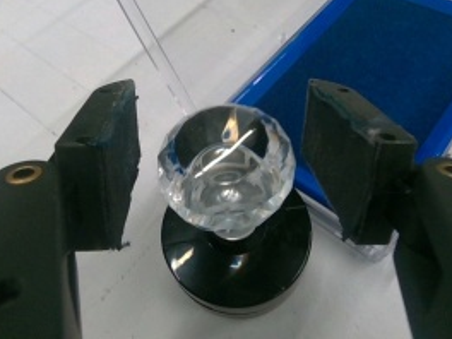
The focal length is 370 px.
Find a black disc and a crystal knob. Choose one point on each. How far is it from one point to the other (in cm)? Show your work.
Black disc: at (238, 274), depth: about 12.0 cm
Crystal knob: at (225, 154), depth: about 9.1 cm
Offset in the image plane: about 4.1 cm
Depth offset = 12.0 - 9.1 = 2.9 cm
Straight-line distance = sqrt(offset in the image plane^2 + depth offset^2) = sqrt(4.1^2 + 2.9^2) = 5.0 cm
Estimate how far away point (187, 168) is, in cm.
9.0
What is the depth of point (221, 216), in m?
0.090
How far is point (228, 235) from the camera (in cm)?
11.5
